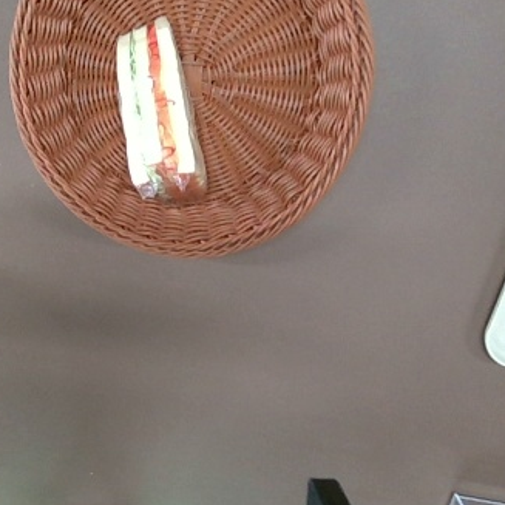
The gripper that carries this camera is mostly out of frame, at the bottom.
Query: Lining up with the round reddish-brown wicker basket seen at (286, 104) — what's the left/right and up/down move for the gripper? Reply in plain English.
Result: Aligning the claw with the round reddish-brown wicker basket seen at (286, 104) in the gripper frame takes 0.107 m right and 0.157 m up.
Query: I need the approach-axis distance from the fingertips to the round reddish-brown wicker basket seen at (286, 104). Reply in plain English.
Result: Only counting the approach direction, the round reddish-brown wicker basket seen at (286, 104) is forward of the fingertip plane by 0.387 m.
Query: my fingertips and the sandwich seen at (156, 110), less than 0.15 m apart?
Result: No
